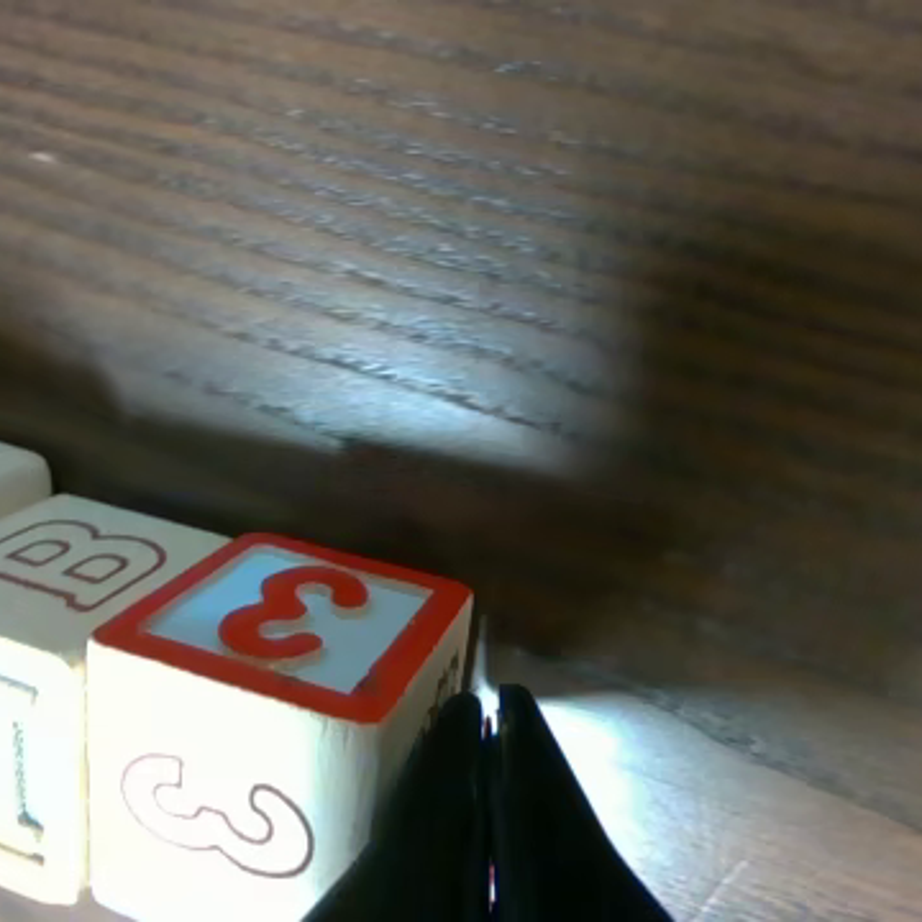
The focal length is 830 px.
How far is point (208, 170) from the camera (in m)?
0.099
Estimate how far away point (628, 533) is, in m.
0.097
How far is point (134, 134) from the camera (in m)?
0.100
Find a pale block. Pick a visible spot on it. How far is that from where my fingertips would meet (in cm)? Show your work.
Where the fingertips would meet: at (469, 762), depth: about 9.5 cm
Pale block: at (270, 677), depth: about 7.9 cm
Forward = object depth - fingertip depth = 7.9 - 9.5 = -1.6 cm
Right of the fingertips: about -1.9 cm
Down from the fingertips: about -1.4 cm
Total distance = sqrt(forward^2 + right^2 + down^2) = sqrt((-1.6)^2 + (-1.9)^2 + (-1.4)^2) = 2.9 cm
